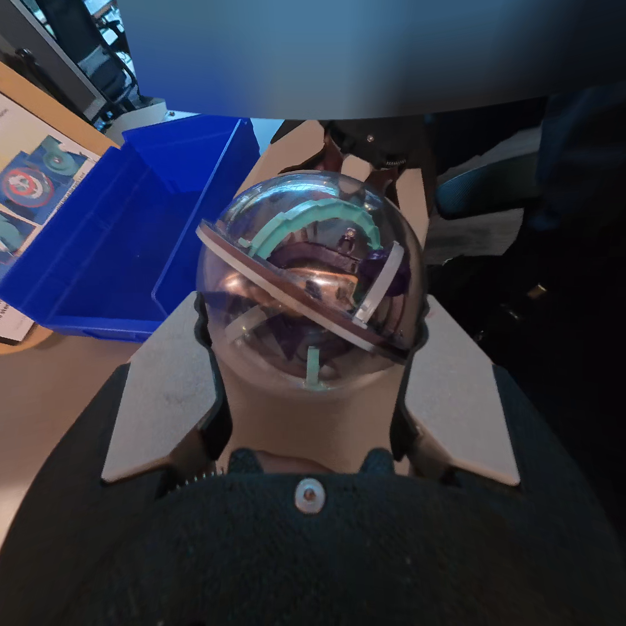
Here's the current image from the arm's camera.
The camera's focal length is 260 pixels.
Find the real distance, not the image one, between the sheet at [30, 179] and pixel [600, 577]. [centimeters] Answer in a sentence.
=> Pixel [600, 577] lies at a distance from the sheet at [30, 179] of about 54.7 cm.
Find the depth of the sheet at [30, 179]. [centimeters] Answer in a sentence.
=> The estimated depth of the sheet at [30, 179] from the camera is 33.6 cm.
Estimate the distance that separates pixel [588, 463] and the deep blue bin at [111, 244]. [centimeters] Answer in a sentence.
=> The straight-line distance between pixel [588, 463] and the deep blue bin at [111, 244] is 58.0 cm.
Quick one: how much further out is pixel [355, 187] than pixel [600, 577]? [centimeters] Answer in a sentence.
=> The front-to-back separation from pixel [600, 577] back to pixel [355, 187] is 10.1 cm.
Let me know the depth of pixel [557, 112]. [centimeters] Tell me briefly.
=> The depth of pixel [557, 112] is 21.9 cm.
Tell me the distance from the viewpoint to the deep blue bin at [111, 244]. [centimeters] Answer in a sentence.
=> Relative to the camera, the deep blue bin at [111, 244] sits at a depth of 37.0 cm.
Pixel [339, 149] nearer to the lens than pixel [456, 372]?
=> nope
